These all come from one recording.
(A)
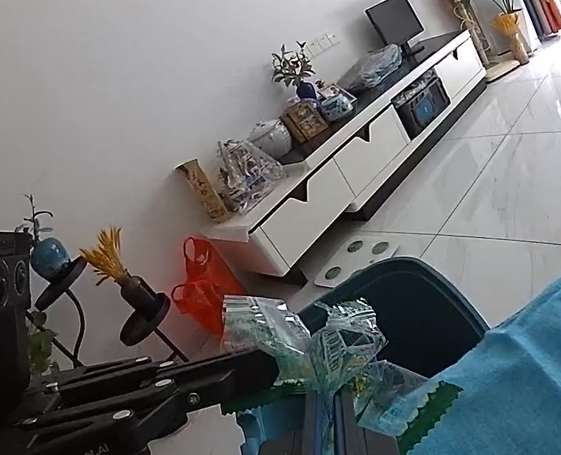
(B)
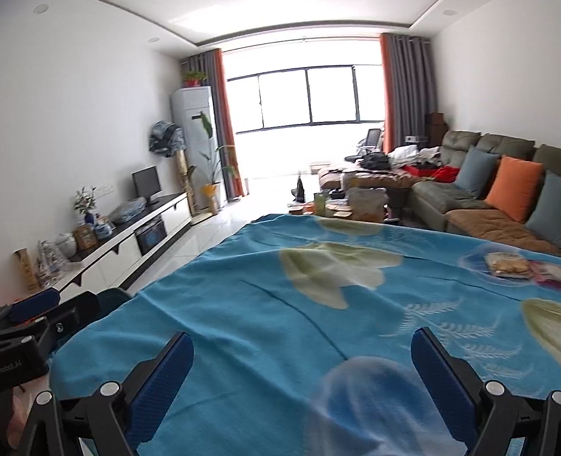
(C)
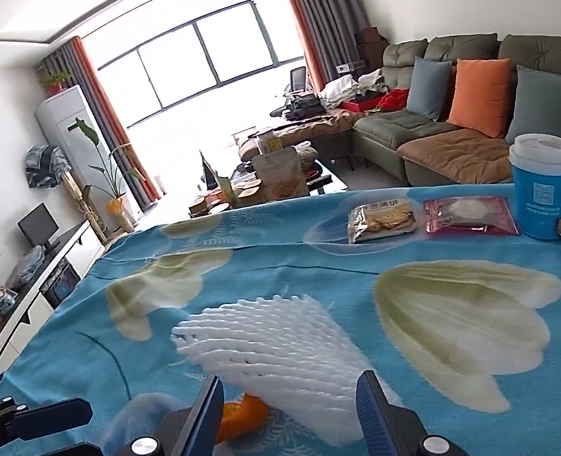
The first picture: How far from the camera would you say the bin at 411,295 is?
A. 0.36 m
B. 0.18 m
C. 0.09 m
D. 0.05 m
A.
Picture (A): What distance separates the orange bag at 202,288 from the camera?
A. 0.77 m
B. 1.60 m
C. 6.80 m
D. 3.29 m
B.
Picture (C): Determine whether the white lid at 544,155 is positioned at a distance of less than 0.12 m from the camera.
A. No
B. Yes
A.
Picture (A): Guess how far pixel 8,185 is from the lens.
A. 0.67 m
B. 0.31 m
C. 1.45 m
C.
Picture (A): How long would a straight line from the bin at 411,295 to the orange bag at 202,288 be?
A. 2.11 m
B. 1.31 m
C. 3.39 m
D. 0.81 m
B.
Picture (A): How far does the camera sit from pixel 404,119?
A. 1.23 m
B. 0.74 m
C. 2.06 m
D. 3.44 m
C.
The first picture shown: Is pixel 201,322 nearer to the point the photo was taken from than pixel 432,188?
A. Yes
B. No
A.
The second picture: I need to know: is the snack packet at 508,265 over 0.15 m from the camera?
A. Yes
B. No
A.
